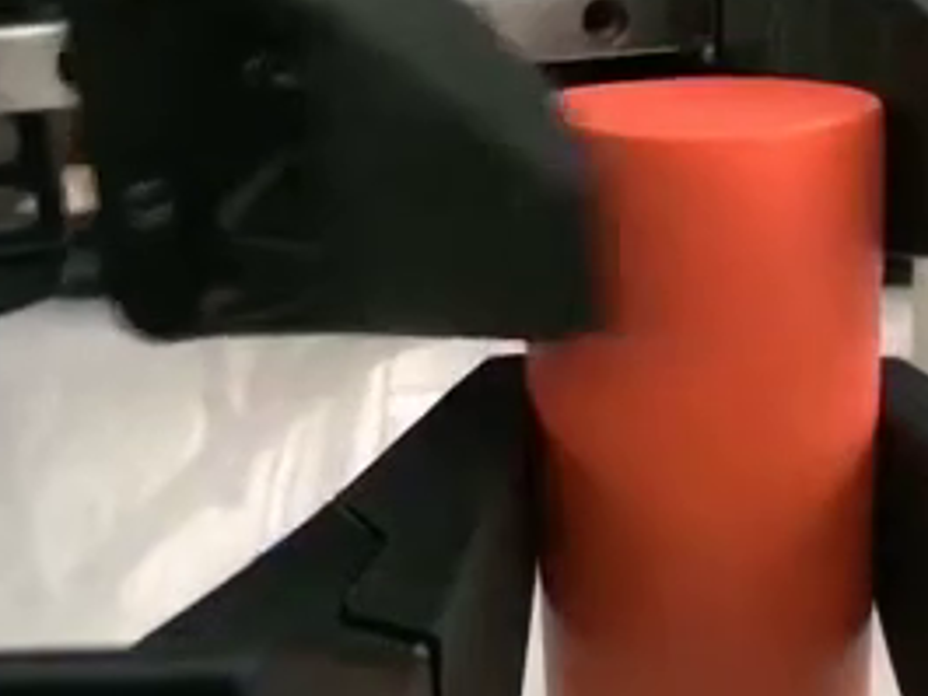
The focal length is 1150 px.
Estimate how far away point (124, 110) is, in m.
0.116
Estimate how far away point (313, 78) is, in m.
0.096
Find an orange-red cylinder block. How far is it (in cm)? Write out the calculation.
Pixel: (702, 403)
Edge pixels: (548, 462), (870, 470)
Apparent size = √((870 − 548)² + (470 − 462)²) = 322 px
True size ≈ 2.6 cm
Distance = focal length × true size ÷ apparent size = 1150 × 2.6 ÷ 322 = 9.3 cm
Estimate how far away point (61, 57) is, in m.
0.127
